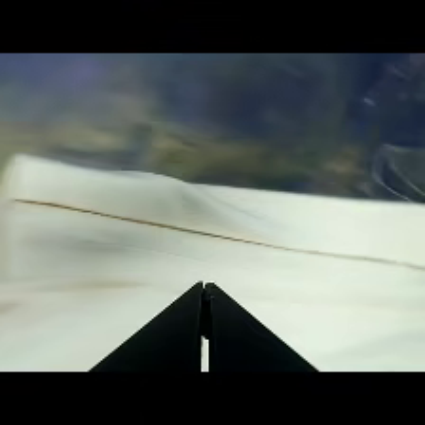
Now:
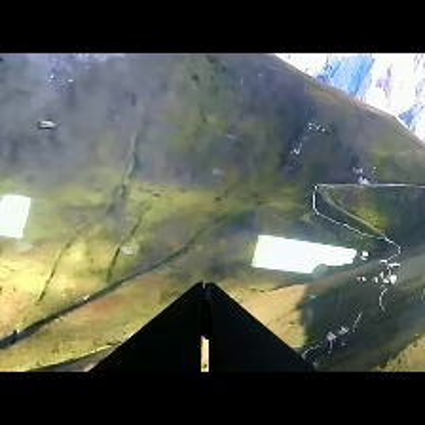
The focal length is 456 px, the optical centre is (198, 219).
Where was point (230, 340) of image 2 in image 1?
on the gripper
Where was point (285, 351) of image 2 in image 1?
on the gripper
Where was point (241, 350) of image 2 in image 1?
on the gripper
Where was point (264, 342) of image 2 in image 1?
on the gripper
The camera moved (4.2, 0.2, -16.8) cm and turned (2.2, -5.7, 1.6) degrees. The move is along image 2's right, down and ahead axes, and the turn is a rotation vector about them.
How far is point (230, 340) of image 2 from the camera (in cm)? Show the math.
Match in image 1: it moves with the camera, so can't triangulate
Estimated depth ≈ 11.9 cm
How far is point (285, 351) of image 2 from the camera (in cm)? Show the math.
Match in image 1: it moves with the camera, so can't triangulate
Estimated depth ≈ 11.0 cm
